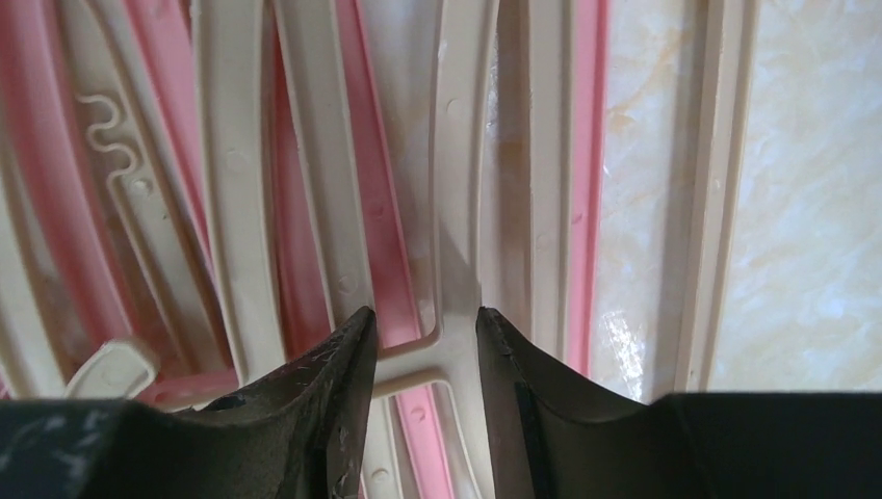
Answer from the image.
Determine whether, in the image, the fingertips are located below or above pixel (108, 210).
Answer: The fingertips appear below pixel (108, 210) in the image.
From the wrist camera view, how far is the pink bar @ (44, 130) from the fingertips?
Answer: My estimate: 129 mm.
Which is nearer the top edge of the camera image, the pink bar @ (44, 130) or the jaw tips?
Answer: The pink bar @ (44, 130) is closer to the top edge than the jaw tips.
